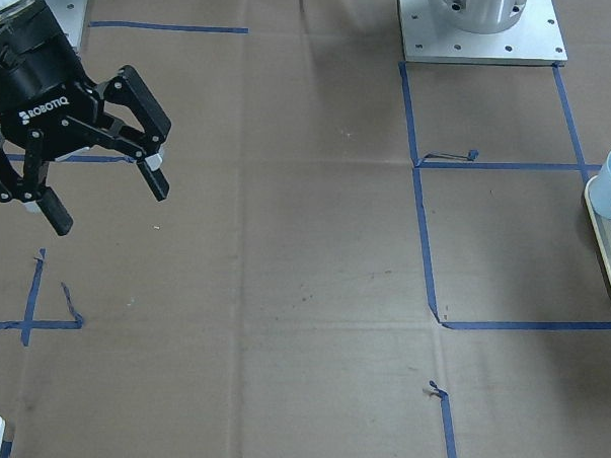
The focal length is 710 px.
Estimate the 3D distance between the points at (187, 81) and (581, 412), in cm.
68.5
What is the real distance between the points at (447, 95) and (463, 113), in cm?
3.8
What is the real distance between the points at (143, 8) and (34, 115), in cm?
62.6
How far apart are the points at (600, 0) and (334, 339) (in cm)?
74.9
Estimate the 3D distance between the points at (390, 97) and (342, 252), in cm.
27.0
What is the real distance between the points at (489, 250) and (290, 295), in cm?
26.9
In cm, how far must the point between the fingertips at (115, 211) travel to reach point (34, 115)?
9.9
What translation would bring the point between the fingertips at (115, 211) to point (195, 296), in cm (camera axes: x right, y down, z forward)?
2.4, 10.1, 29.3
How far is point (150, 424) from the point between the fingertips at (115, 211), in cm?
31.9
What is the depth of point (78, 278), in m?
0.874
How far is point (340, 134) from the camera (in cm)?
100.2
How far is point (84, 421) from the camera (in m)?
0.793
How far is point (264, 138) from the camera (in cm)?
99.0
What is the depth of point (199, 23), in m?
1.094
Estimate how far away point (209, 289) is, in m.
0.875
